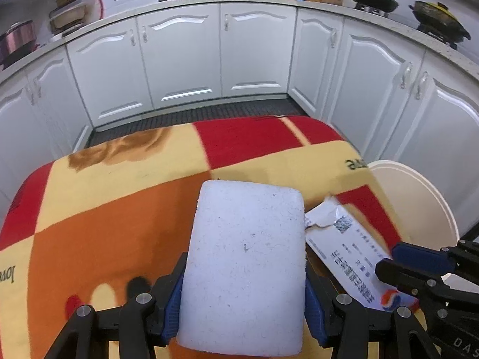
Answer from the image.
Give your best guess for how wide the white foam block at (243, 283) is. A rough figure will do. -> Approx. 5 centimeters
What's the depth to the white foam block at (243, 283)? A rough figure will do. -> Approx. 9 centimeters
